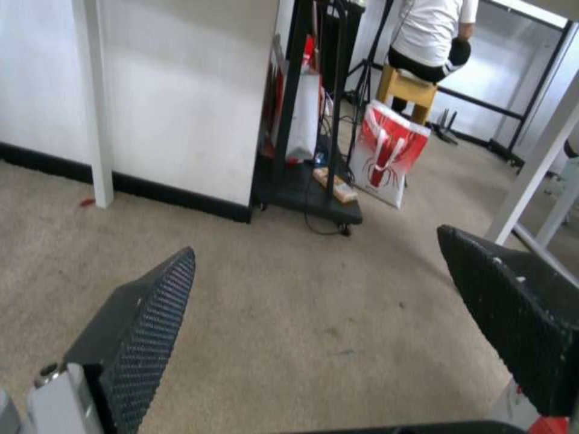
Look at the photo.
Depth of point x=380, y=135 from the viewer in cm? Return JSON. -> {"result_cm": 134.4}
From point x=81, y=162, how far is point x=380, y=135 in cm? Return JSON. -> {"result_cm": 117.1}
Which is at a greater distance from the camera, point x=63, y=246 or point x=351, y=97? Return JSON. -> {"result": "point x=351, y=97"}
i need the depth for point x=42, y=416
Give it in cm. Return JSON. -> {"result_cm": 5.9}
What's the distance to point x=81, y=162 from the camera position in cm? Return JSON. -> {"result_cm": 90.7}
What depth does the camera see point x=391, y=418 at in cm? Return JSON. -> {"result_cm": 63.5}
